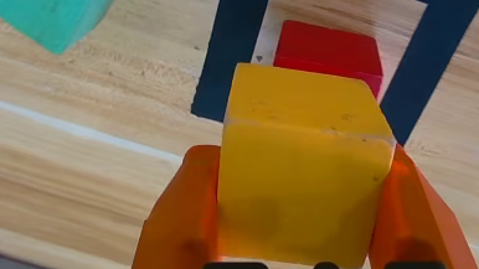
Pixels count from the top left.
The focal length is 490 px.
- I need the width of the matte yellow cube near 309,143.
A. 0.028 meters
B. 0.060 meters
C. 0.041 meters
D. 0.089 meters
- C
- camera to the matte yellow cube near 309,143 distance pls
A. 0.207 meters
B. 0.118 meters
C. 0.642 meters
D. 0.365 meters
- B
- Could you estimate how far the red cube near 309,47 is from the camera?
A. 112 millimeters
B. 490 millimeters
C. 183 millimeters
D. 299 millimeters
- C
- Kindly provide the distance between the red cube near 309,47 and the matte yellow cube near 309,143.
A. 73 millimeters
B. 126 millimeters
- A
